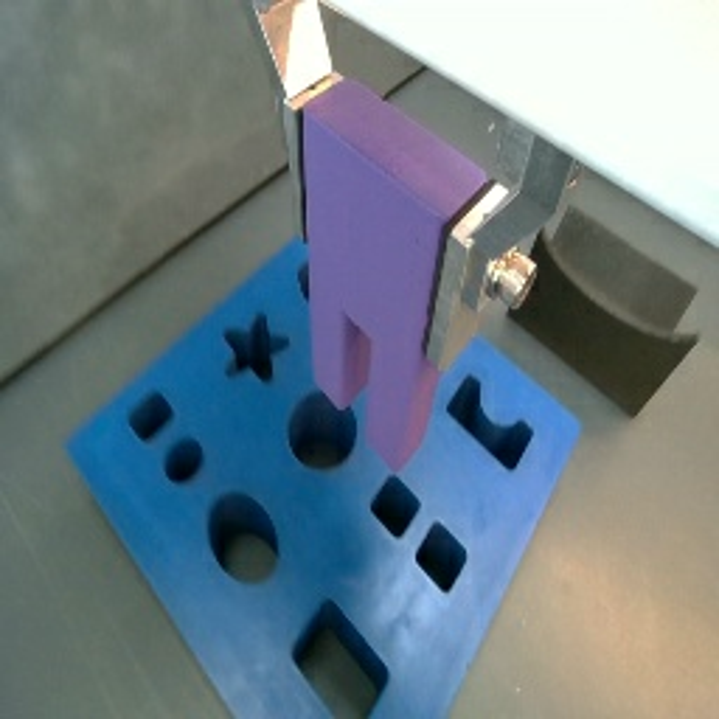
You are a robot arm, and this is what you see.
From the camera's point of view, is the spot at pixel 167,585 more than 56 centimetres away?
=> no
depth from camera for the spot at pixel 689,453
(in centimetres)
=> 33.9 centimetres
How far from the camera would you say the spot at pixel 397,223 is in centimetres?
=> 12.1 centimetres
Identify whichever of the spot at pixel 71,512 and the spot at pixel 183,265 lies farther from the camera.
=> the spot at pixel 183,265
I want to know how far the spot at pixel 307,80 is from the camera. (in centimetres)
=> 13.6 centimetres
